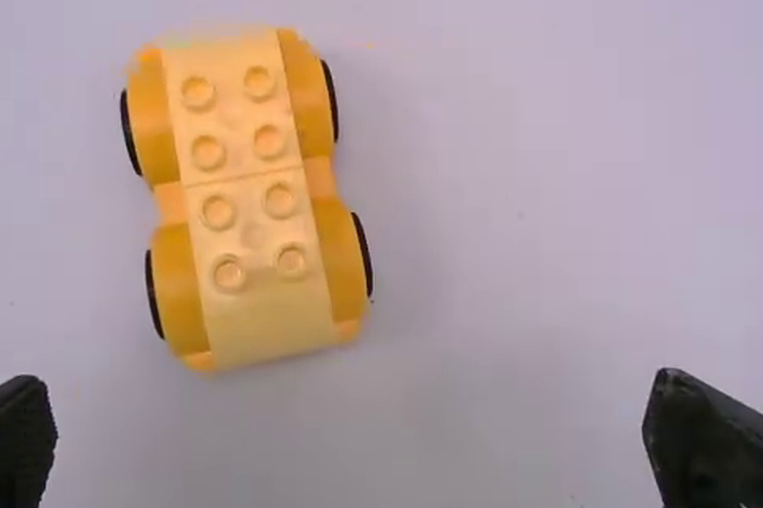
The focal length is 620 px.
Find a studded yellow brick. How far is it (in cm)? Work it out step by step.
Pixel: (258, 269)
Endpoints: (219, 39), (272, 357)
Span in the image = √((272 - 219)² + (357 - 39)²) = 322 px
Real span ≈ 8.6 cm
Distance from the camera = focal length · real span / span in the image = 620 · 8.6 / 322 = 16.6 cm
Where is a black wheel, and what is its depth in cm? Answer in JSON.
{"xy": [126, 120], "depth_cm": 17.0}
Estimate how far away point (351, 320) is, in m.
0.171
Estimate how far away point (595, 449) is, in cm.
19.5
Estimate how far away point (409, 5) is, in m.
0.217
